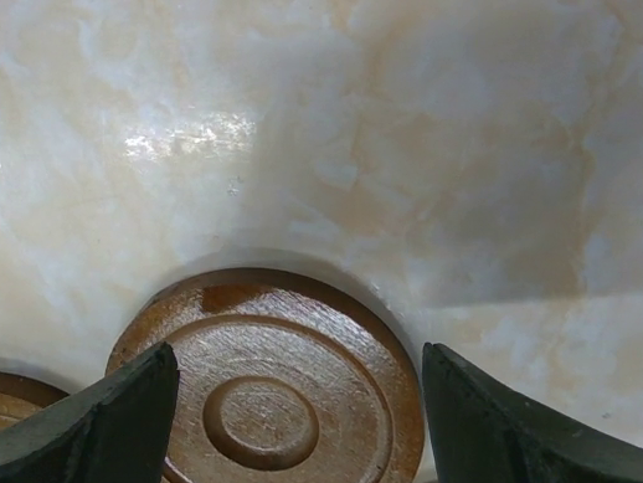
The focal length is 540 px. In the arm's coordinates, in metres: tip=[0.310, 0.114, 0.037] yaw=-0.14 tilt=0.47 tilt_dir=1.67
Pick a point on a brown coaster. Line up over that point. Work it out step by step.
Brown coaster: at (298, 440)
Going straight down, the gripper lands at: (305, 324)
Gap right in the picture ~ -0.003 m
Gap up in the picture ~ -0.049 m
Picture right, in the arm's axes = (cos(yaw), sin(yaw)) = (cos(-0.14), sin(-0.14)) = (0.990, -0.140)
Picture up, in the arm's axes = (-sin(yaw), cos(yaw)) = (0.140, 0.990)
Move = gap right * picture right + gap up * picture up = -0.003 * (0.990, -0.140) + (-0.049) * (0.140, 0.990) = (-0.010, -0.048) m
New position = tip + move = (0.310, 0.114) + (-0.010, -0.048) = (0.300, 0.066) m
Length of the move = sqrt((-0.010)**2 + (-0.048)**2) = 0.049 m
Lined up before the move (within 0.02 m)? 0.049 >= 0.02, so no
